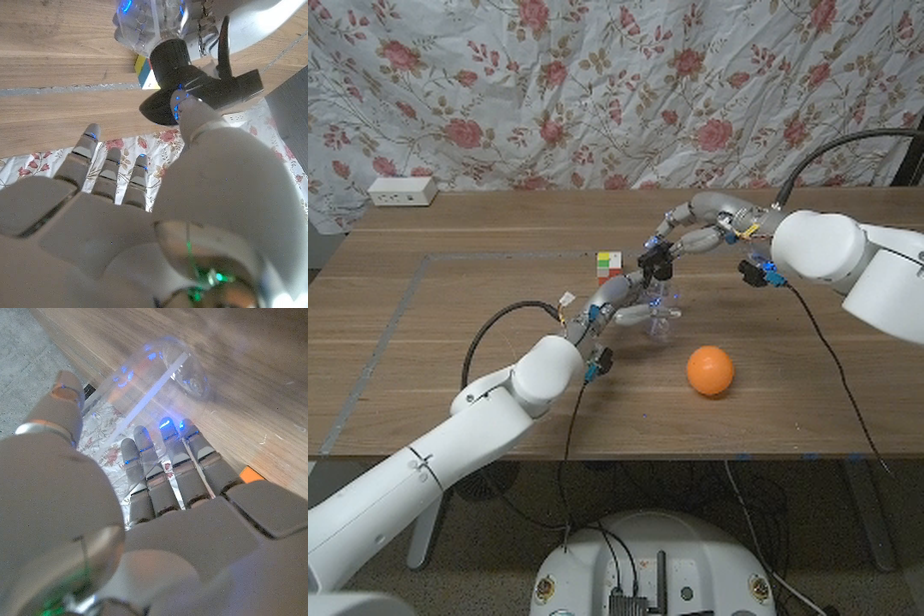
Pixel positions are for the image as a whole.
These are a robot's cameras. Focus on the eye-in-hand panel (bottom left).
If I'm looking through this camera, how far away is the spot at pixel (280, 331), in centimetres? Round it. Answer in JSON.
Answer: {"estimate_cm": 10}
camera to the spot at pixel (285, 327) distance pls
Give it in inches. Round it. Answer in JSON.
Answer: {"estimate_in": 4}
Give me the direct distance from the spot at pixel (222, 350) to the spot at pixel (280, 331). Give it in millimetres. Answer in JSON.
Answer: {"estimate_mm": 43}
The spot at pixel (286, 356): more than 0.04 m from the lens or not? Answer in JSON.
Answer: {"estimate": true}
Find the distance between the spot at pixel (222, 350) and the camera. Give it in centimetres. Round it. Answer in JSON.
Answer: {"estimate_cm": 13}
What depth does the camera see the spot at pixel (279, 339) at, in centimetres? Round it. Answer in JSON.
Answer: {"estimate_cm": 10}
